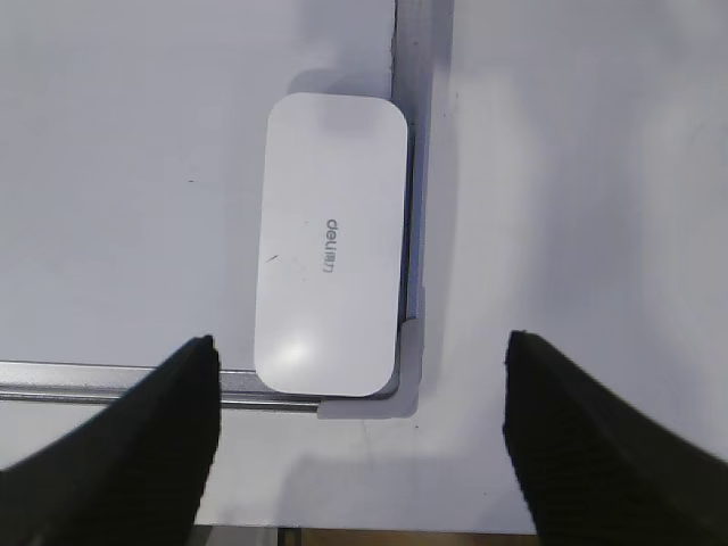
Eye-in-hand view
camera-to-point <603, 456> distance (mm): 78
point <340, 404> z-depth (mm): 266
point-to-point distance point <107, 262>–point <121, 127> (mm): 64
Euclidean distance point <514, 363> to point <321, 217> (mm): 141
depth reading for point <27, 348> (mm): 265
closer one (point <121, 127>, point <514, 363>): point <514, 363>
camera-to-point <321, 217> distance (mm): 239
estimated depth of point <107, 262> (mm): 266
